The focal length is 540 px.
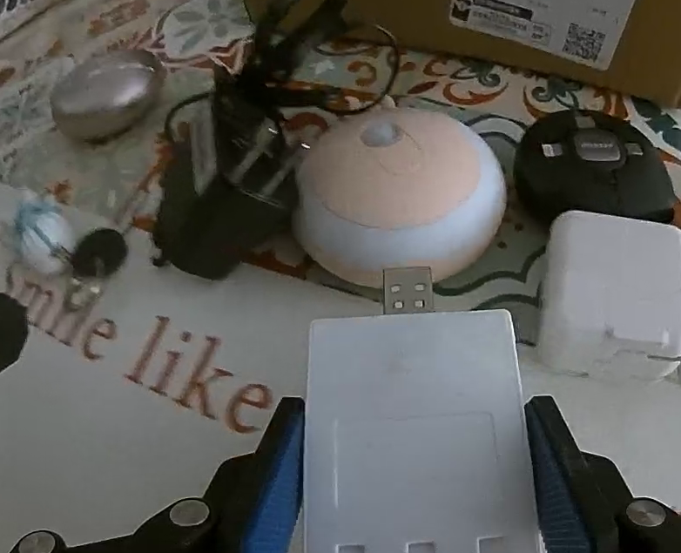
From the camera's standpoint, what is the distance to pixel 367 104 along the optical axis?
230 millimetres

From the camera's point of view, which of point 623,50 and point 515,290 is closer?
point 515,290

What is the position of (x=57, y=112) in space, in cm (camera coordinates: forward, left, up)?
(23.9, 14.7, 8.2)

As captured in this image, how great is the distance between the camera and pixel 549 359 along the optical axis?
14.7 centimetres

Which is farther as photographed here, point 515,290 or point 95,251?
point 95,251

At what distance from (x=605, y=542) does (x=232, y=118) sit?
0.522 ft

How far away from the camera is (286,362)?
16.8 cm

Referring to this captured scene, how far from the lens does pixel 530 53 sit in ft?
0.709

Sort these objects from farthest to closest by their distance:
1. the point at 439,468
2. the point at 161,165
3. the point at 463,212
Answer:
the point at 161,165 > the point at 463,212 > the point at 439,468

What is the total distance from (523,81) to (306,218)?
0.430ft

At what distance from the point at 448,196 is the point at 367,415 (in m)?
0.074

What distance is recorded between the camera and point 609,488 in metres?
0.077

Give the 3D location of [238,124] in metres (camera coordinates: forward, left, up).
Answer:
(0.170, 0.035, 0.049)

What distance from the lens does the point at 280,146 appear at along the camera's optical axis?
0.555 feet

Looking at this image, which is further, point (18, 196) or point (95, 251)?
point (18, 196)

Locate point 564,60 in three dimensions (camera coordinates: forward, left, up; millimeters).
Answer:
(210, -97, 97)

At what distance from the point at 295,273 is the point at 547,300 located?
0.086 m

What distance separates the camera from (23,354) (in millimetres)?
187

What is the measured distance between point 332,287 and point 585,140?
10.0 centimetres

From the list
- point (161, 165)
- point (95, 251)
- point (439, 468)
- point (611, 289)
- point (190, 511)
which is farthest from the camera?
point (161, 165)

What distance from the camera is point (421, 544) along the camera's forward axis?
0.095 meters

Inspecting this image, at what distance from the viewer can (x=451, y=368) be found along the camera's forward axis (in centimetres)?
11.5

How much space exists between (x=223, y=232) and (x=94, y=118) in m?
0.126
